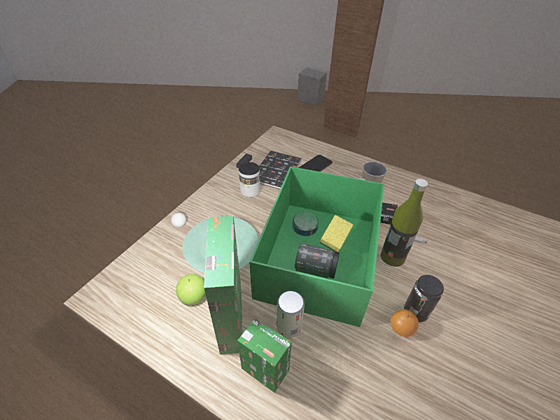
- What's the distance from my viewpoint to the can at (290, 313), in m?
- around 0.82 m
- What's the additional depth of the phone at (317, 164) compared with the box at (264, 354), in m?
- around 0.70 m
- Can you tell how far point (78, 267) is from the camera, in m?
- around 1.80 m
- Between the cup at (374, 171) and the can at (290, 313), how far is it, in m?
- around 0.72 m
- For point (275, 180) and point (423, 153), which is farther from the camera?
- point (423, 153)
